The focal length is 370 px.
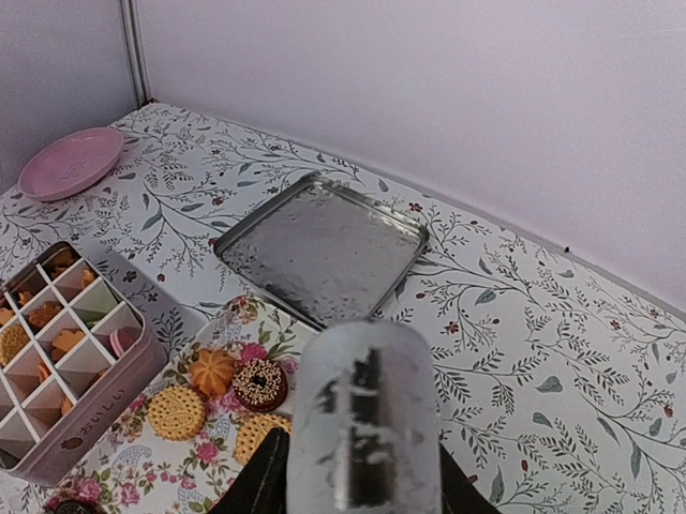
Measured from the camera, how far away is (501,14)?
319 millimetres

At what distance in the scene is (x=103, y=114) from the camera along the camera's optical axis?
2.073 feet

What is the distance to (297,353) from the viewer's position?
0.308 m

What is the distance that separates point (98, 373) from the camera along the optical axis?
253mm

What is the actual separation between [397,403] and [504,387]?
11.10 inches

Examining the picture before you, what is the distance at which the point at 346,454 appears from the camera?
62 mm

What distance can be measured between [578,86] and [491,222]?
0.212 metres

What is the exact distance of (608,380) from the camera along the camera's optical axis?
0.301 metres

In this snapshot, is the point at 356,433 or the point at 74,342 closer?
the point at 356,433

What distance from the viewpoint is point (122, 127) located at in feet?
1.921

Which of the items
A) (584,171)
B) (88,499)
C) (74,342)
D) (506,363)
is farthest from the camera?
(584,171)

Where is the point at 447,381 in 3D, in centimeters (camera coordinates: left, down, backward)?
(-9.2, 11.3, -30.2)

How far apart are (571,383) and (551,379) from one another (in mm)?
25

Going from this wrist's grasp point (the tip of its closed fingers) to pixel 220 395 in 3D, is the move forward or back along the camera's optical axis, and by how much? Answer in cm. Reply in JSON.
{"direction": "forward", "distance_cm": 18.1}

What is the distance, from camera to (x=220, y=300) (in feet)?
1.128

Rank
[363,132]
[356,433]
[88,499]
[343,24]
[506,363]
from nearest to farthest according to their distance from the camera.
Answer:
[356,433] < [88,499] < [506,363] < [343,24] < [363,132]

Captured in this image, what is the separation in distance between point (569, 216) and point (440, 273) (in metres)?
0.212

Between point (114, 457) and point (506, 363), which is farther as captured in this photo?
point (506, 363)

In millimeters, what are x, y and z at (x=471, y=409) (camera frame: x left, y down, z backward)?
(-109, 134, -283)

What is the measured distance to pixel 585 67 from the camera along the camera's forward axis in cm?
30.6

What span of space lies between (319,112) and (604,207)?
1.402 ft

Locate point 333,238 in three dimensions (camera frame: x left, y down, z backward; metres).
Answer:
(0.012, -0.018, -0.412)

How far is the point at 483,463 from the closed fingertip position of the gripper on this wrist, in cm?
22.6

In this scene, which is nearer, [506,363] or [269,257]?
[506,363]

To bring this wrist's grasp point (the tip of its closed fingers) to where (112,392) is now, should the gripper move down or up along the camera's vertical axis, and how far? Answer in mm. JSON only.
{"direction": "down", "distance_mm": 55}

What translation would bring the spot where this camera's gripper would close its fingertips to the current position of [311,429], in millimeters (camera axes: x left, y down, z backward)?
(8, -17, 25)

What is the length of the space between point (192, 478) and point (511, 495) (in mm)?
251
